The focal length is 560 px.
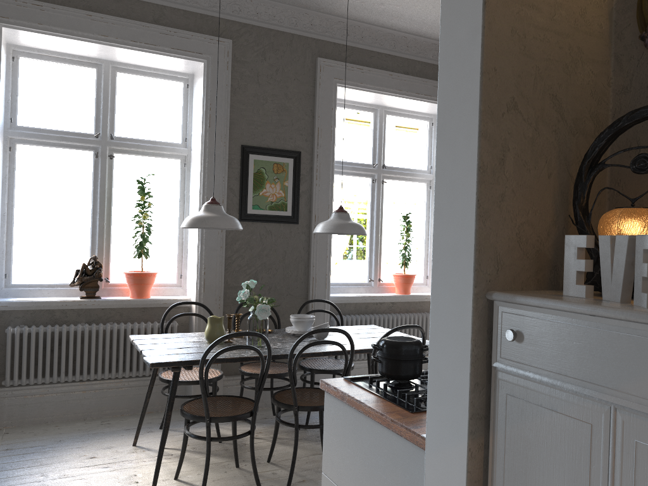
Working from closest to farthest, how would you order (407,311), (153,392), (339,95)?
(153,392)
(339,95)
(407,311)

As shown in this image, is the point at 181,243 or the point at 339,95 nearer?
the point at 181,243

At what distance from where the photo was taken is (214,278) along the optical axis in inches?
174

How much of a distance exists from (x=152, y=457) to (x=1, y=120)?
8.31 ft

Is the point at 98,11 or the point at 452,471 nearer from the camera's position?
the point at 452,471

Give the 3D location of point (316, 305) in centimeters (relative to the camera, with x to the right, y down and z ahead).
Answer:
(-27, 54, 483)

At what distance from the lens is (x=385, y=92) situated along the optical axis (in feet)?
16.8

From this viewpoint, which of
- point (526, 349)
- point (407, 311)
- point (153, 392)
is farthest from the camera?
point (407, 311)

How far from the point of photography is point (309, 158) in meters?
4.81

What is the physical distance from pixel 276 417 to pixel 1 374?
213 centimetres

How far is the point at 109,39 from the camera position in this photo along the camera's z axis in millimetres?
4047

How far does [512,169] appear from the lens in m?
1.39

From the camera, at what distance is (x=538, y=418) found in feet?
3.99

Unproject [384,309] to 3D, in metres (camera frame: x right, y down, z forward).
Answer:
(0.35, 0.64, 5.43)

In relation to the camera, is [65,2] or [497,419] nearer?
[497,419]

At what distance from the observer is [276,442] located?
387 centimetres

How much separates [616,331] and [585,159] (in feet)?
1.71

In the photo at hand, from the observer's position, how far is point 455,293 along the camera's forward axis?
55.5 inches

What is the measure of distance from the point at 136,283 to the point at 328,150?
6.28 ft

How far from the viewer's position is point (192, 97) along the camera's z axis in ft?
15.4

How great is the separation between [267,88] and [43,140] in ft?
5.75

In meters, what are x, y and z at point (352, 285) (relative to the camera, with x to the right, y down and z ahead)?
(0.04, 0.41, 5.47)

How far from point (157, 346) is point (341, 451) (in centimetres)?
176
